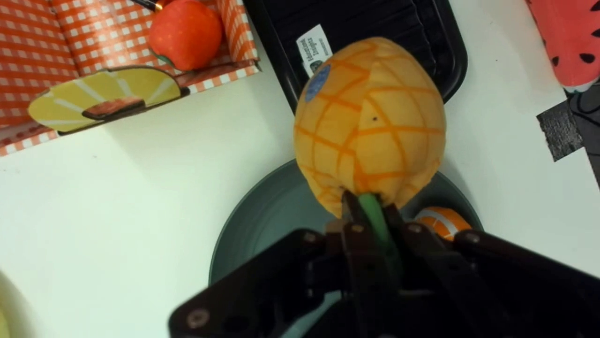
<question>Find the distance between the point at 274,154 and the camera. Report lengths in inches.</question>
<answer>Roughly 12.5 in</answer>
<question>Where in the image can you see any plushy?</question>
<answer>372,117</answer>
